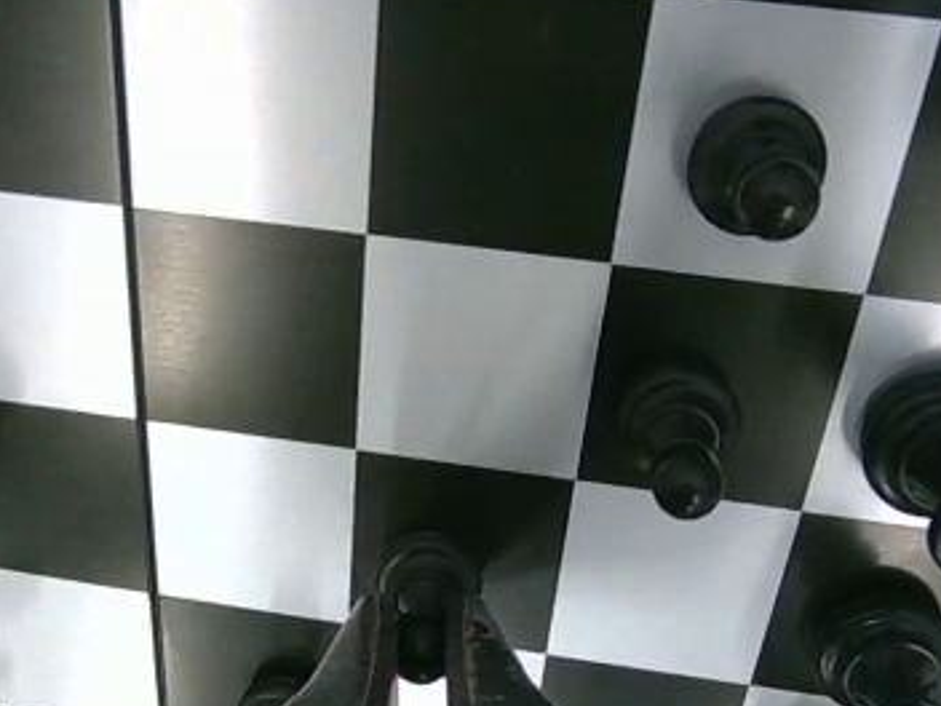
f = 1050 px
Which side edge of the image, right or left, would the black-and-white chequered board near (287, 145) reach first if pushed sideways along the shortest route out? -> left
Where would the black-and-white chequered board near (287, 145) land, top or bottom, once the image is given a quarter-turn counterclockwise? -> bottom
